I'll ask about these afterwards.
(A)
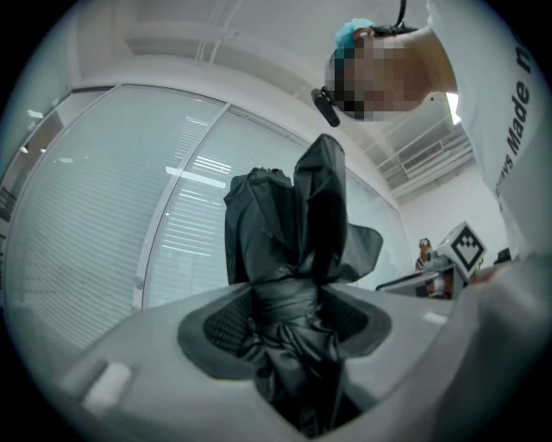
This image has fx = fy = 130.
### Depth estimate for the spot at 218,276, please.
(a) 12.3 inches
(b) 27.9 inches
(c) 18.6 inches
(c) 18.6 inches

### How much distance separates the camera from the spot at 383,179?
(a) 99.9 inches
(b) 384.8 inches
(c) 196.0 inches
(a) 99.9 inches

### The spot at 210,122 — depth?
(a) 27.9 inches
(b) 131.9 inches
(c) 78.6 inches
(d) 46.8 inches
(a) 27.9 inches

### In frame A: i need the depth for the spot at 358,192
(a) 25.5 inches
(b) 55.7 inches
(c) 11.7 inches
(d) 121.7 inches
(b) 55.7 inches

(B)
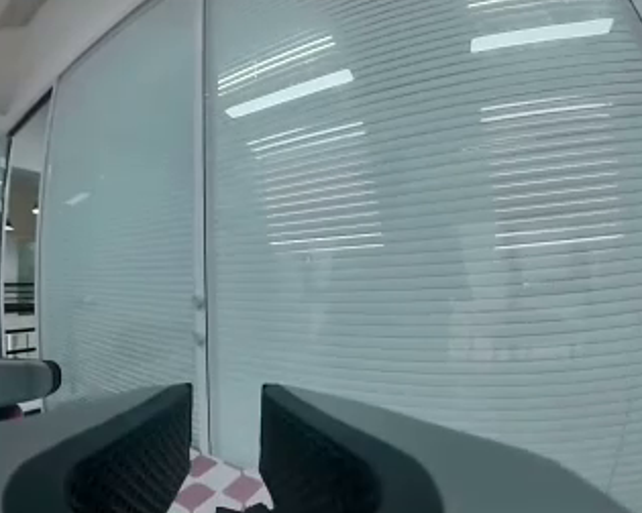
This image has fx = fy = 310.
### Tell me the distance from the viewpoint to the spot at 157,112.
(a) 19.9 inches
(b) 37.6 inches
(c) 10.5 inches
(b) 37.6 inches

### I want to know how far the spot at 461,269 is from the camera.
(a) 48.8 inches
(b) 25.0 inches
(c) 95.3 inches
(b) 25.0 inches

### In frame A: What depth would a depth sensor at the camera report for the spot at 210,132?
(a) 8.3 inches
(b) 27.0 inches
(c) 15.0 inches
(b) 27.0 inches

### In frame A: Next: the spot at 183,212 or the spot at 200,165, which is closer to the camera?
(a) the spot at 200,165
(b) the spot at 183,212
(b) the spot at 183,212

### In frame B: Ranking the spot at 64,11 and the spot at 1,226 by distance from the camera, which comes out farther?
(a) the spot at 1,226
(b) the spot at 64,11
(a) the spot at 1,226

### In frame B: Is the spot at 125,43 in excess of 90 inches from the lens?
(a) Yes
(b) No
(b) No

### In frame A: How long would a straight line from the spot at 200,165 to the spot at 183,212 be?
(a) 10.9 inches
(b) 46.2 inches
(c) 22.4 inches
(a) 10.9 inches

